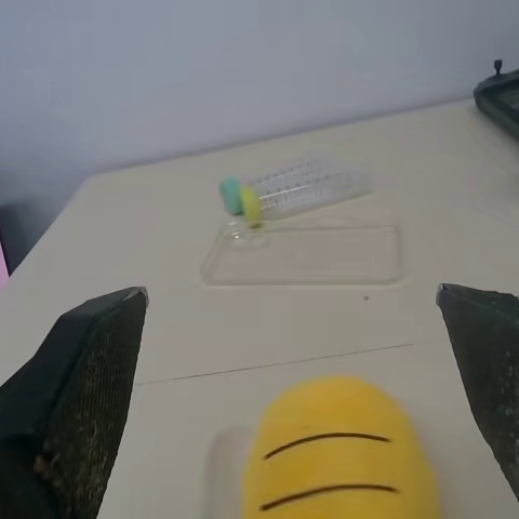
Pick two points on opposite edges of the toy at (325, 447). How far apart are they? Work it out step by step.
Real span ≈ 6.5 cm
Edge pixels: (252, 447), (423, 447)
Span in pixels = 423 - 252 = 171 px
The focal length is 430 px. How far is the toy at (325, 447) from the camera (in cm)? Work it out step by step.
Distance = focal length · real span / span in pixels = 430 · 6.5 / 171 = 16.3 cm
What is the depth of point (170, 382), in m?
0.261
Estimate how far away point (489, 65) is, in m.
0.576
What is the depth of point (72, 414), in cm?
6.2
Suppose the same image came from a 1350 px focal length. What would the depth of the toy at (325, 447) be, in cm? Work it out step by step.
Distance = focal length · real span / span in pixels = 1350 · 6.5 / 171 = 51.3 cm
